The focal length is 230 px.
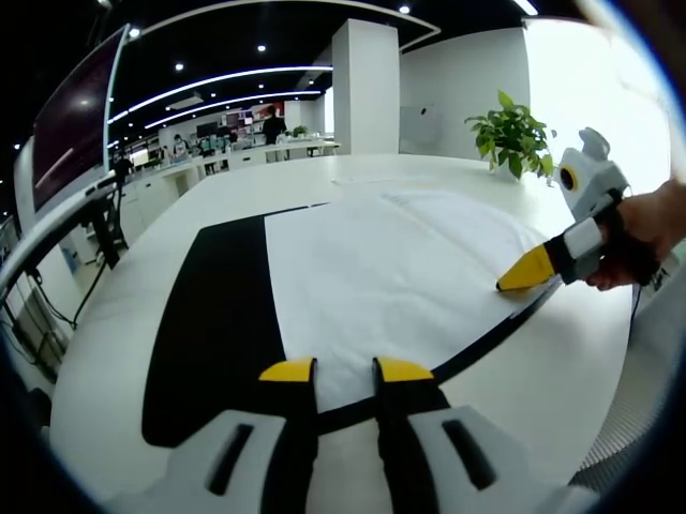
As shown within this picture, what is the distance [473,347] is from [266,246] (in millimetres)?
227

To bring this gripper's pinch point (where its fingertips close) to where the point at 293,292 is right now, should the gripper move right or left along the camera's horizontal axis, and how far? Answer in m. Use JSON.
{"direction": "left", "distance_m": 0.046}

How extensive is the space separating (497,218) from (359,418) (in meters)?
0.324

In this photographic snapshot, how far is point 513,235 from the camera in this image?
238mm

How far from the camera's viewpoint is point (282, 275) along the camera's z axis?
199 millimetres

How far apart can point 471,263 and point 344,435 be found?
17.9 centimetres

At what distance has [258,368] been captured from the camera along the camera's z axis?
0.118m

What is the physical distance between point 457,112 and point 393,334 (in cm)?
325.3

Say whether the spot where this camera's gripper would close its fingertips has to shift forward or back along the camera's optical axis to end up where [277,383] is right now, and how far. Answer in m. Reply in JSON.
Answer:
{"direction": "back", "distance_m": 0.033}

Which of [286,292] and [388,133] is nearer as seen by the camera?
[286,292]

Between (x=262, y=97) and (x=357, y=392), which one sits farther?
(x=262, y=97)

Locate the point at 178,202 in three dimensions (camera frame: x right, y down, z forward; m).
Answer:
(-0.464, -0.150, 0.489)

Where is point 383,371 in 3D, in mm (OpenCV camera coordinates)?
(18, 54, 96)

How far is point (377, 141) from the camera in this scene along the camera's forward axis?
8.920 ft

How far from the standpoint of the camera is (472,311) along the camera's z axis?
0.471 ft

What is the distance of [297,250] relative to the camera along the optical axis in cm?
23.7

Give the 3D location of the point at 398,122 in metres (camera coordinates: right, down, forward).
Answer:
(0.731, -1.860, 2.673)

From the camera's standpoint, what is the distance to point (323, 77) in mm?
5004

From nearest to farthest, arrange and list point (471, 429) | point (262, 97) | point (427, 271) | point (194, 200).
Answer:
point (471, 429)
point (427, 271)
point (194, 200)
point (262, 97)

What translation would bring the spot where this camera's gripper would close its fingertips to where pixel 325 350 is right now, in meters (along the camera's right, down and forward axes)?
(-0.016, -0.001, 0.014)

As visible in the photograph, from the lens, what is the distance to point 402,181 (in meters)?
0.517

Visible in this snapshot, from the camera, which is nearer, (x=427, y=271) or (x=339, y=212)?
(x=427, y=271)

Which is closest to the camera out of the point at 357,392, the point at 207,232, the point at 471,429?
the point at 471,429

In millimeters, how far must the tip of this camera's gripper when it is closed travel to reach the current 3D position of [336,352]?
16

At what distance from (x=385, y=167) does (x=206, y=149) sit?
5.506m

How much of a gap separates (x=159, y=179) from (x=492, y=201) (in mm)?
2640

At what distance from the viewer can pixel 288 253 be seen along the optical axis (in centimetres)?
23.2
